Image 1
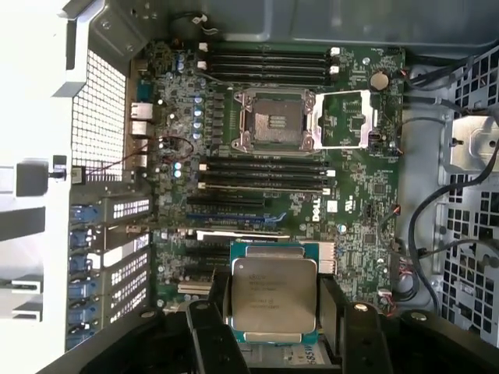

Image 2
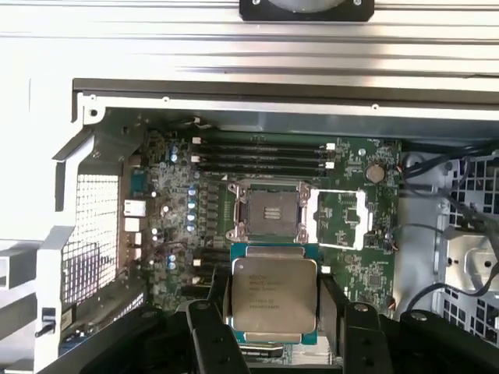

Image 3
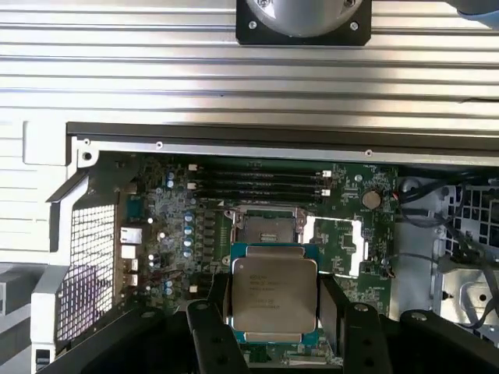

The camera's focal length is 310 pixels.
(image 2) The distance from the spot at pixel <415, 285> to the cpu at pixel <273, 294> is 11 in.
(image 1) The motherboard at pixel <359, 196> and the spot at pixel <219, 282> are 10 in apart.
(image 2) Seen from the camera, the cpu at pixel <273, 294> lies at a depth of 6 in.
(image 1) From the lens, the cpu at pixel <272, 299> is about 6 in away.
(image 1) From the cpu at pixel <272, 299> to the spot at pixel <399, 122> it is 11 in.
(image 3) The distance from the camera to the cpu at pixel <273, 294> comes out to 6 in.
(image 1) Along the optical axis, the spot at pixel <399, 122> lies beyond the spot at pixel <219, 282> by 8 in.
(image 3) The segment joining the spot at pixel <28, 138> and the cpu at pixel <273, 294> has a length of 8 in.
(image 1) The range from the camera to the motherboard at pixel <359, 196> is 14 in.
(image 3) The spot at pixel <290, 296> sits 6 in from the camera.
